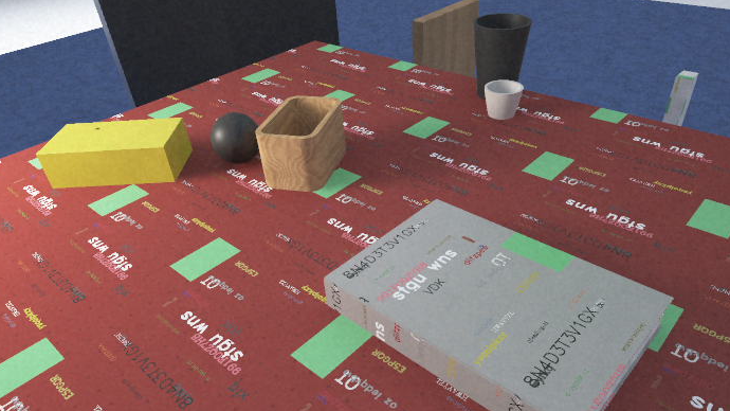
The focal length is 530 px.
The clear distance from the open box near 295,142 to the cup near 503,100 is 186 millimetres.
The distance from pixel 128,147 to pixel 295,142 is 191 millimetres.
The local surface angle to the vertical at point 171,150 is 0°.
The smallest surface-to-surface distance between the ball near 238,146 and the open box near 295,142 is 21 millimetres.
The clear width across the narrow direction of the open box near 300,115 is 55 millimetres.
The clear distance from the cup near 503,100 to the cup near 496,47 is 13 millimetres.
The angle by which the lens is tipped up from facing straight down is 57°.
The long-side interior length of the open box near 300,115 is 91 millimetres.
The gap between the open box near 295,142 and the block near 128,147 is 105 millimetres.
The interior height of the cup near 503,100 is 31 millimetres.
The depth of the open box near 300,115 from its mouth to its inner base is 55 millimetres.
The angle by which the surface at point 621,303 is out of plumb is 90°.
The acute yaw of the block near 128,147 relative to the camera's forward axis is 87°.
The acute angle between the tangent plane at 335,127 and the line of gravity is 0°.
